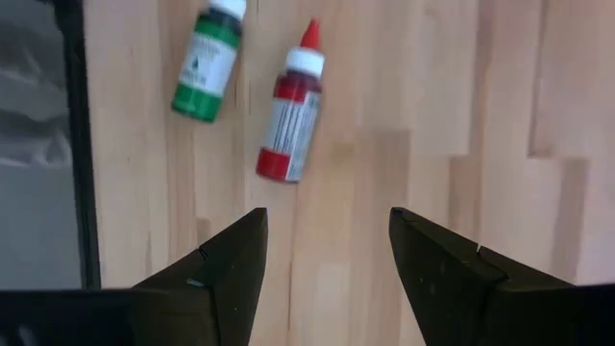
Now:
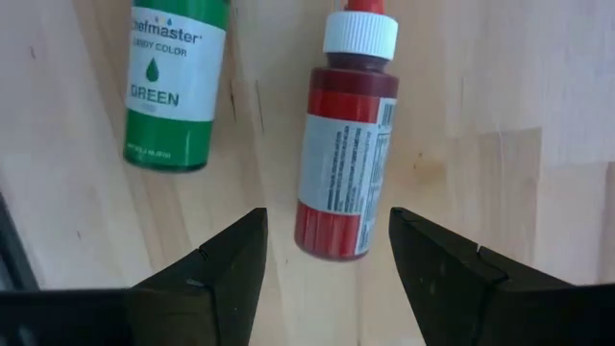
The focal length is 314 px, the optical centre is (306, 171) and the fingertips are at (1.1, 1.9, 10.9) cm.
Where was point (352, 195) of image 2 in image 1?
[286, 143]
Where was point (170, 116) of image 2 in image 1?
[200, 88]
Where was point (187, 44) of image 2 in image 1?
[215, 54]
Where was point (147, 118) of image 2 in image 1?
[188, 87]
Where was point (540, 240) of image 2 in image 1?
[411, 203]
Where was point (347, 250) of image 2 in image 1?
[280, 174]
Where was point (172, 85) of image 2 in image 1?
[204, 72]
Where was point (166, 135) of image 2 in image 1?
[196, 97]
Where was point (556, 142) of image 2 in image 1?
[420, 140]
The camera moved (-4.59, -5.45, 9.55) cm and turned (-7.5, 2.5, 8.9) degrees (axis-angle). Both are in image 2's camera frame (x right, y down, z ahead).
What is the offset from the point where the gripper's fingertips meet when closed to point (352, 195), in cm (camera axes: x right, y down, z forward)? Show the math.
In image 1: (286, 143)
Lens distortion: small
Without the rotation = (286, 143) rotated by (7.5, -2.5, -8.9) degrees = (264, 105)
Parallax in y = 105 - 195 = -90 px
Pixels from centre = 105 - 171 = -66 px
Depth = (focal length · move down - pixels from centre · move ahead) / parallax = (314 · (-5.45) - (-66) · 9.55) / (-90) = (-1711.3 - (-630.3)) / (-90) = -1081 / (-90) = 12.0 cm
Right of the camera = (x - centre x) · depth / focal length = (352 - 306) · 12.0 / 314 = 1.8 cm
Down from the camera = (y - centre y) · depth / focal length = (195 - 171) · 12.0 / 314 = 0.9 cm
From the fingertips = (right, down, depth) - fingertips = (1.8, 0.9, 12.0) - (1.1, 1.9, 10.9) = (0.7, -1.0, 1.1) cm
Between the fingers? maybe
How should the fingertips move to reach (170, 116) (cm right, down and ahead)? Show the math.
In image 1: (200, 88)
Lens distortion: small
Without the rotation = (200, 88) rotated by (7.5, -2.5, -8.9) degrees = (164, 60)
Parallax in y = 60 - 116 = -56 px
Pixels from centre = 60 - 171 = -111 px
Depth = (focal length · move down - pixels from centre · move ahead) / parallax = (314 · (-5.45) - (-111) · 9.55) / (-56) = (-1711.3 - (-1060.05)) / (-56) = -651.25 / (-56) = 11.6 cm
Right of the camera = (x - centre x) · depth / focal length = (170 - 306) · 11.6 / 314 = -5.0 cm
Down from the camera = (y - centre y) · depth / focal length = (116 - 171) · 11.6 / 314 = -2.0 cm
From the fingertips = (right, down, depth) - fingertips = (-5.0, -2.0, 11.6) - (1.1, 1.9, 10.9) = (-6.1, -3.9, 0.7) cm
Between the fingers? no
